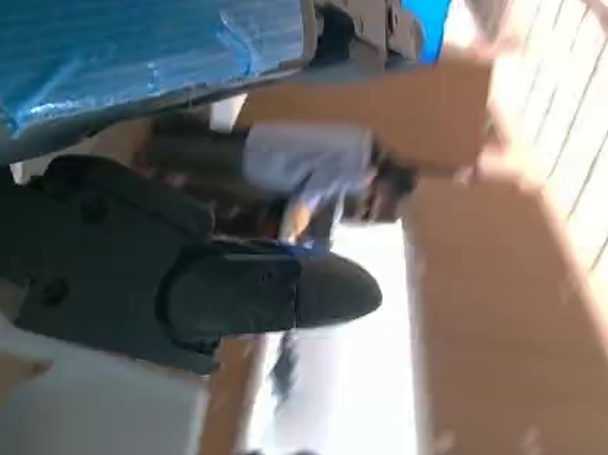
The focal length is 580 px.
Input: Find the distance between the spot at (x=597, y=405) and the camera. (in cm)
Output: 267.1 centimetres
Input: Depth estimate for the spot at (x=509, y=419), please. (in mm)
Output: 2534 millimetres
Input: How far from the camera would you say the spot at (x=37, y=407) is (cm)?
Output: 106.8 centimetres
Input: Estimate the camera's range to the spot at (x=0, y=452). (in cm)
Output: 100.7 centimetres
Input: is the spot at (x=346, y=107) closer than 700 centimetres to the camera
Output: Yes
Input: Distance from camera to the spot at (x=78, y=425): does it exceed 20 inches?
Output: Yes
